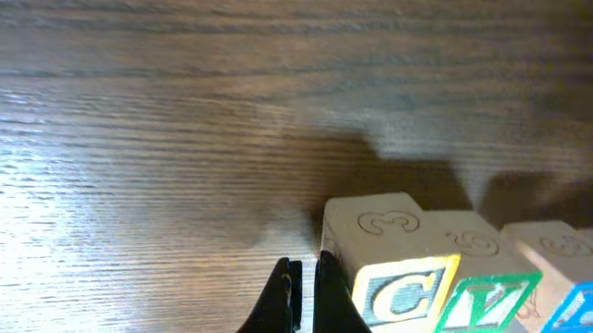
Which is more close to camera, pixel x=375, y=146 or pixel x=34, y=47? Pixel x=34, y=47
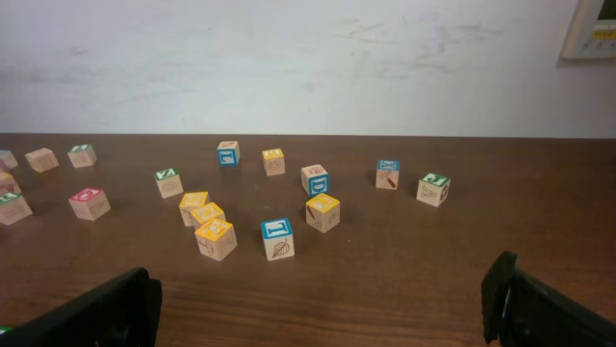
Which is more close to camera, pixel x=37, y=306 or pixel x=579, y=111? Pixel x=37, y=306
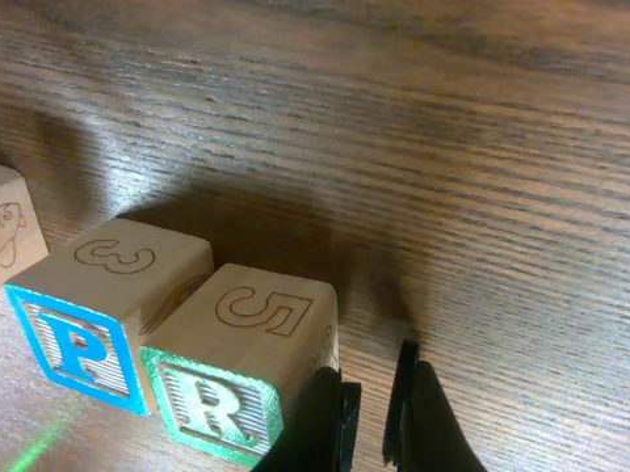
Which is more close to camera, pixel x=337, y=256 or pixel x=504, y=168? Pixel x=504, y=168
